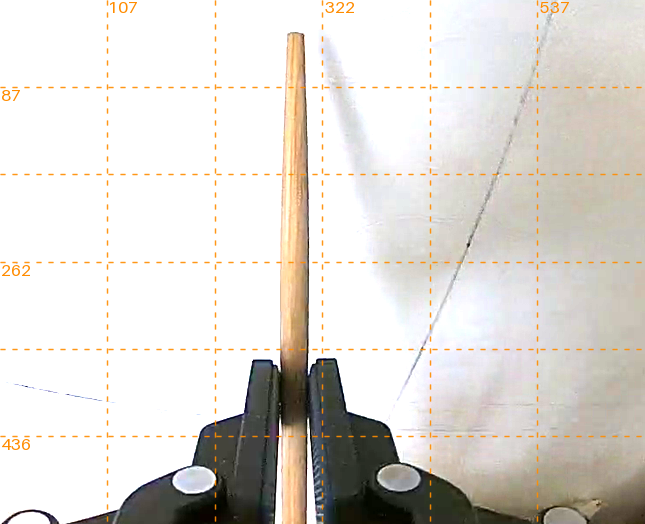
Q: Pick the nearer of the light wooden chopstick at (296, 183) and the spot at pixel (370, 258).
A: the light wooden chopstick at (296, 183)
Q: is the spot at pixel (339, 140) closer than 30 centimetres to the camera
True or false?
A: true
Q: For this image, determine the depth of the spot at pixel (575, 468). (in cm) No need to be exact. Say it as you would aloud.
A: thirty centimetres
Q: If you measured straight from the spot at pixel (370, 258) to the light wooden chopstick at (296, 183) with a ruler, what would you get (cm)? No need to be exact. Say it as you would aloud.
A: seven centimetres
